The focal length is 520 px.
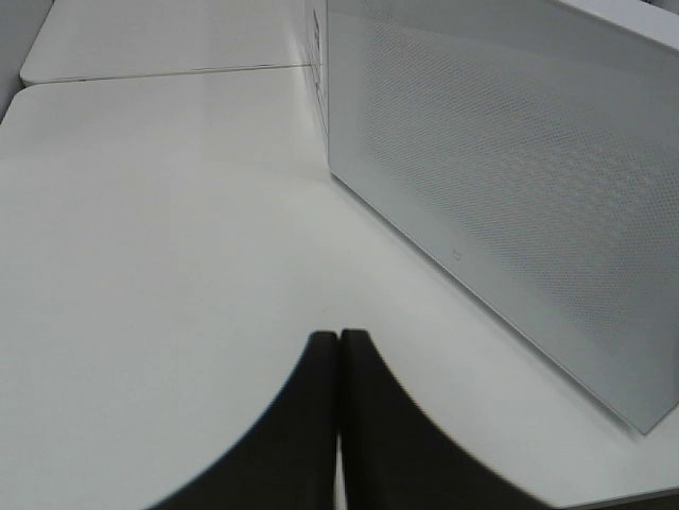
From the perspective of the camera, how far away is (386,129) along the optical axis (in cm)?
42.3

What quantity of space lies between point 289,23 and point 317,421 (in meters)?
0.747

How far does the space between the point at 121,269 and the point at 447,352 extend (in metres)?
0.284

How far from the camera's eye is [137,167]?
1.795ft

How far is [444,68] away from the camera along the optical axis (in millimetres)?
339

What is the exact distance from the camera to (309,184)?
52.9 cm

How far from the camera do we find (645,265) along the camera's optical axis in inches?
11.20

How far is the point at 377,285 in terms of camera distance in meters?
0.445

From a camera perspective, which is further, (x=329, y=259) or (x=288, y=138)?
(x=288, y=138)

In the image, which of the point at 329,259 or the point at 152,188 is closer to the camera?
the point at 329,259

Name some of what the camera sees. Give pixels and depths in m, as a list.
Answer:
- dotted white panel [508,169]: 0.333 m

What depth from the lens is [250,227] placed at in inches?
19.28

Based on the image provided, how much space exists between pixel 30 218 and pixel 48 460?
0.794ft

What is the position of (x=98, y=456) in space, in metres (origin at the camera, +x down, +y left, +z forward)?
(0.149, 0.159, 0.352)

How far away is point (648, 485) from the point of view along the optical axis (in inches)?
13.37

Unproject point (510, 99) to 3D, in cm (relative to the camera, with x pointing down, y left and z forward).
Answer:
(-7.7, -10.1, 30.7)

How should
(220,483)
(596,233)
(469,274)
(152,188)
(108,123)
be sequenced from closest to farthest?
1. (220,483)
2. (596,233)
3. (469,274)
4. (152,188)
5. (108,123)

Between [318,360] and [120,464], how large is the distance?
31.2cm
